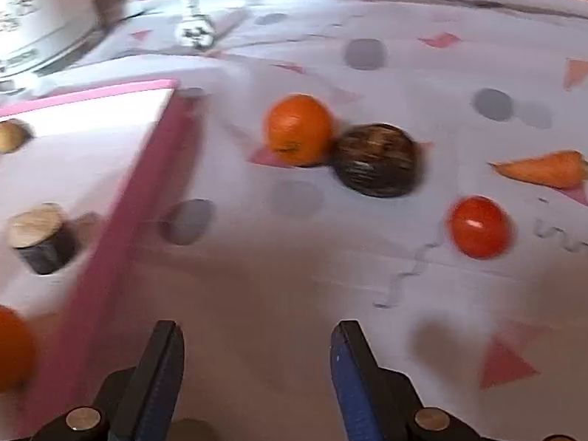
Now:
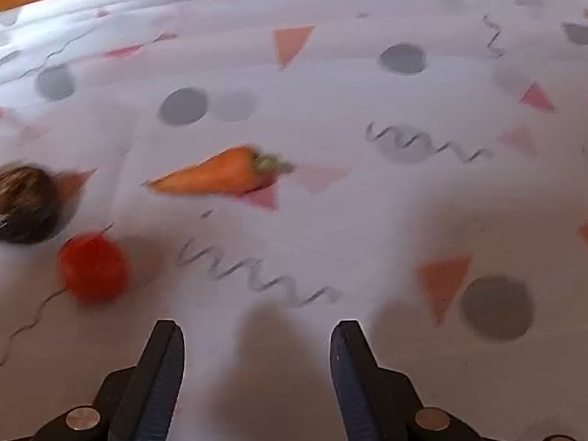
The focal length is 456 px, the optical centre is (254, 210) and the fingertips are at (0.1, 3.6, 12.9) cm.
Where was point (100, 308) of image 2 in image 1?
[479, 264]
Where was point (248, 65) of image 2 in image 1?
[541, 82]
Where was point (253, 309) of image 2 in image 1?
out of view
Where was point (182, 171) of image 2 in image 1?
[526, 160]
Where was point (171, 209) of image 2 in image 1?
[514, 191]
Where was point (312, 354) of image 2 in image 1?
out of view
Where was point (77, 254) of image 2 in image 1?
[476, 212]
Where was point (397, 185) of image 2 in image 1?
out of view
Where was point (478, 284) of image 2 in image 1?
out of view
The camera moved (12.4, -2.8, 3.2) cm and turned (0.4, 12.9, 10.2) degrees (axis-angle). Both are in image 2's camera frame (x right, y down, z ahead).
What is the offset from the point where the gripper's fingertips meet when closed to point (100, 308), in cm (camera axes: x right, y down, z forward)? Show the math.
In image 1: (479, 264)
Lens distortion: too large to triangulate
Depth ≈ 17.5 cm
Right of the camera ≈ -6.3 cm
Down from the camera ≈ 4.0 cm
From the fingertips = (right, down, depth) - fingertips = (-6.3, 4.0, 17.5) - (0.1, 3.6, 12.9) = (-6.4, 0.4, 4.6) cm
Would the fingertips close on that exact spot? no
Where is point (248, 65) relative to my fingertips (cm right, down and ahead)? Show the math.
In image 1: (541, 82)
Lens distortion: too large to triangulate
Depth ≈ 27.3 cm
Right of the camera ≈ -0.4 cm
Down from the camera ≈ -9.0 cm
From the fingertips = (right, down, depth) - fingertips = (-0.4, -9.0, 27.3) - (0.1, 3.6, 12.9) = (-0.5, -12.6, 14.4) cm
Would the fingertips close on that exact spot? no
